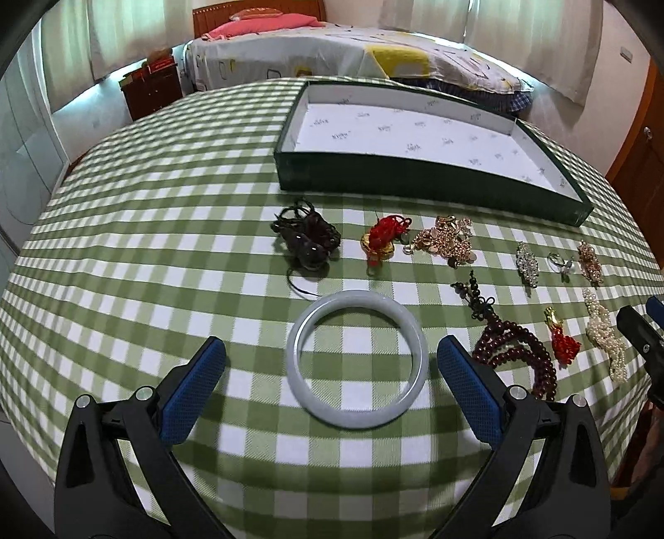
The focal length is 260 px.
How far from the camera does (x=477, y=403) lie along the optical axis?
0.07 metres

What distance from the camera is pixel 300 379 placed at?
0.366 feet

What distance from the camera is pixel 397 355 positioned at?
0.400 ft

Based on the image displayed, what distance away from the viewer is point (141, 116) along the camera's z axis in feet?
4.19

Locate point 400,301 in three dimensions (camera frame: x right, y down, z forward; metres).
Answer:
(0.038, 0.019, 0.139)

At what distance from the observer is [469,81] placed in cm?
62.7

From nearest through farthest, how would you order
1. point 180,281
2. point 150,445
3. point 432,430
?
point 150,445
point 432,430
point 180,281

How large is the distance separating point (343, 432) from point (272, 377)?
0.04m

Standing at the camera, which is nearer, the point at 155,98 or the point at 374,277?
the point at 374,277

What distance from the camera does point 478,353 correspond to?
0.381 ft

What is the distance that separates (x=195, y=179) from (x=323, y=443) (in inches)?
8.96

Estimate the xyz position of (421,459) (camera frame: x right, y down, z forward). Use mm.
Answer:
(42, 91, 90)

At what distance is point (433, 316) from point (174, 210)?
0.676ft

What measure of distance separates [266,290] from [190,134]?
26.6 cm

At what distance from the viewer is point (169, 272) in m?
0.14

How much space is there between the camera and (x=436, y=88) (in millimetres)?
558

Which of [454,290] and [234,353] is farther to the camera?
[454,290]
